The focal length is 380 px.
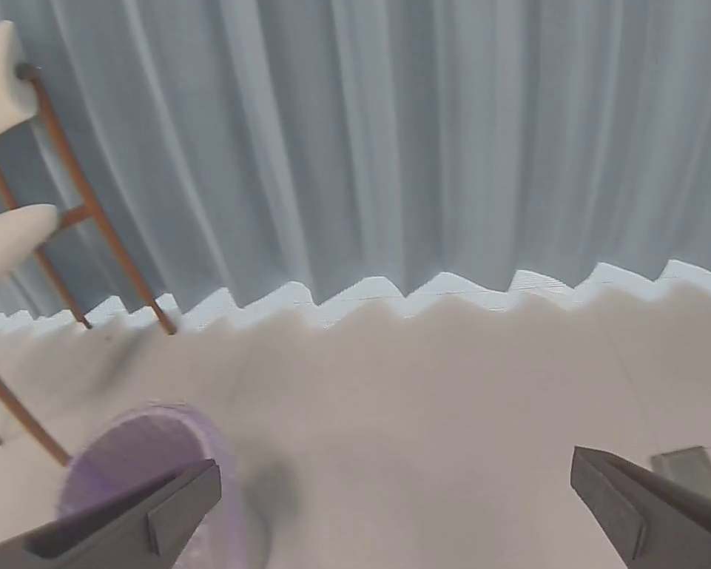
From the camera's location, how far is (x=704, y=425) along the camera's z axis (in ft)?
1.659

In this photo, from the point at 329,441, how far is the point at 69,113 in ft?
2.710

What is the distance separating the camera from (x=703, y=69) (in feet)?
1.568

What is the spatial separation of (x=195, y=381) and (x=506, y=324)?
0.714m

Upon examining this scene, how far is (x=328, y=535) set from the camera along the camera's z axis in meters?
0.531

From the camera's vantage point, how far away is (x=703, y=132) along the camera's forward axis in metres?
0.549

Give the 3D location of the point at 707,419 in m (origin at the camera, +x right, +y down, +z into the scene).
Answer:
(0.643, 0.257, 0.511)

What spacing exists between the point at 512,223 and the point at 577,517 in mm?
554

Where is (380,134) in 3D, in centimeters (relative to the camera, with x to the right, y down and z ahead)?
(4.4, -28.1, 69.0)

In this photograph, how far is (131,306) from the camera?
1.045 m

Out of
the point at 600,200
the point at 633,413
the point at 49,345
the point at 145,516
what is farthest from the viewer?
the point at 49,345

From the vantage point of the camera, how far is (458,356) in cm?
77.0

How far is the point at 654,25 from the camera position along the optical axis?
45.9 centimetres

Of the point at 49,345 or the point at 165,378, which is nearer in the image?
the point at 165,378

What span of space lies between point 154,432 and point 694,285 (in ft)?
3.982

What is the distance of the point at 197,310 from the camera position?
102.6 cm

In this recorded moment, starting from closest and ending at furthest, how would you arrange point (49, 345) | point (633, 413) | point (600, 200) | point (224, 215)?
1. point (633, 413)
2. point (600, 200)
3. point (224, 215)
4. point (49, 345)

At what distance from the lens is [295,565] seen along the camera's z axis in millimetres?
499

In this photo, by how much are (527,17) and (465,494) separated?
0.772 metres

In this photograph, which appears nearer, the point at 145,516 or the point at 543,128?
the point at 145,516

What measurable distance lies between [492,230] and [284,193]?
433mm

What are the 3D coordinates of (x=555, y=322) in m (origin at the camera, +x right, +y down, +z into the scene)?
(0.443, 0.087, 0.783)
